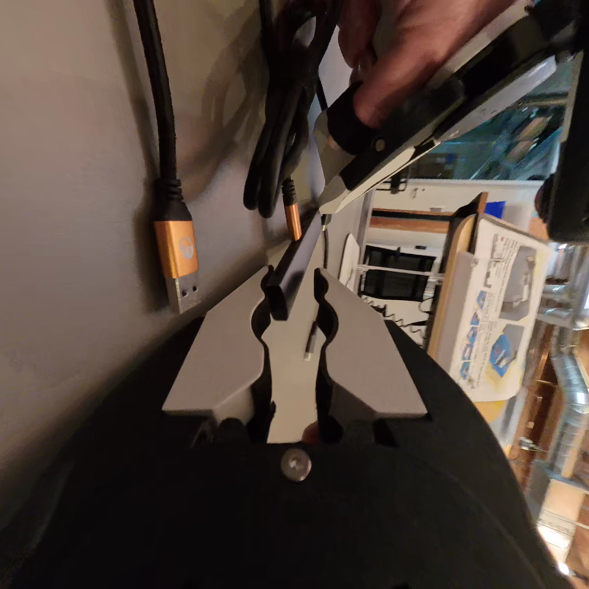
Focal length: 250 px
(1) Could you check which is nearer to the camera, the dark chair at (395, 280) or the wooden shelf at (411, 217)?
Solution: the wooden shelf
(2) need distance the dark chair at (395, 280) to the wooden shelf at (411, 217)
Report lengths in millimetres. A rough figure will do. Don't use digits.
Solution: five hundred ninety-five millimetres
(3) How far from the camera would you say pixel (152, 137) is? Report lengths in millimetres. A rough figure will do. Don't use digits.
Solution: seventy-three millimetres
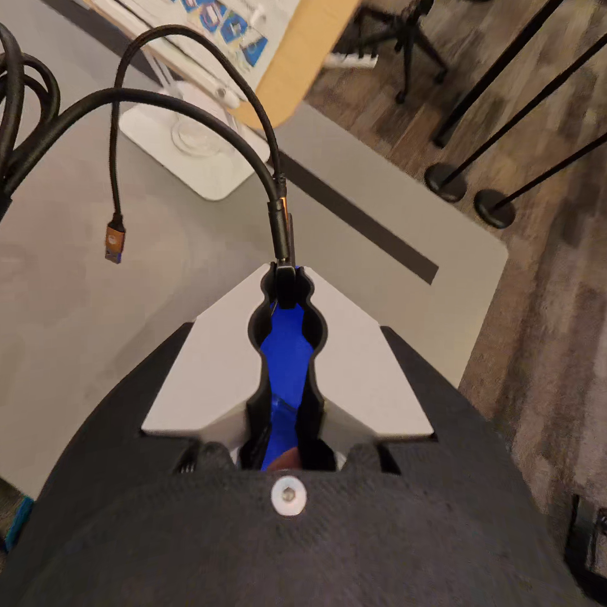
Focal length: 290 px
(4) Could you check which is nearer to the camera, the loose copper-coloured connector at (114, 239) or the grey table at (53, 287)?
Solution: the loose copper-coloured connector
(5) need distance the grey table at (53, 287) to the loose copper-coloured connector at (114, 239)
Report lengths in millimetres. A rough figure will do. Don't use digits.
Solution: one hundred seventy-six millimetres
(6) How far from the camera would you say pixel (71, 532) is? Report lengths in millimetres. A rough figure will do. Don't use digits.
Solution: forty-seven millimetres
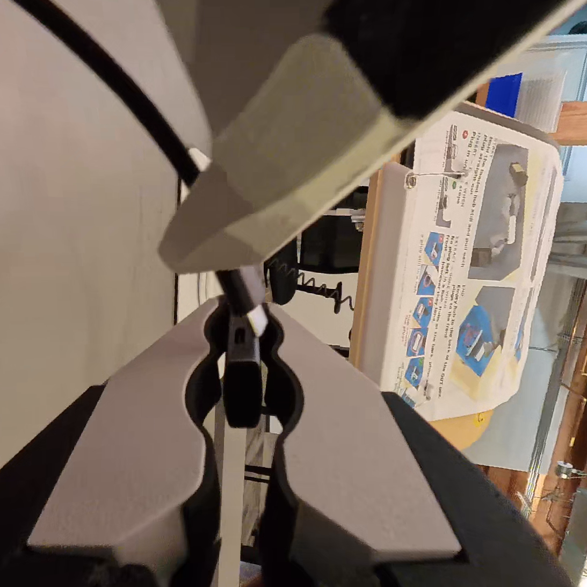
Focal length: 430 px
(7) Could you check which is nearer to the camera, pixel (106, 93) or pixel (507, 166)?
Solution: pixel (106, 93)
(8) need distance the instruction sheet at (476, 268) to pixel (106, 93)
Report lengths in millimetres. A rough figure will do. Don't use digits.
Solution: three hundred sixty-four millimetres
(9) How far from the camera would you say the instruction sheet at (476, 268) is? Report lengths in millimetres. A rough figure will do. Don't use digits.
Solution: four hundred sixty millimetres
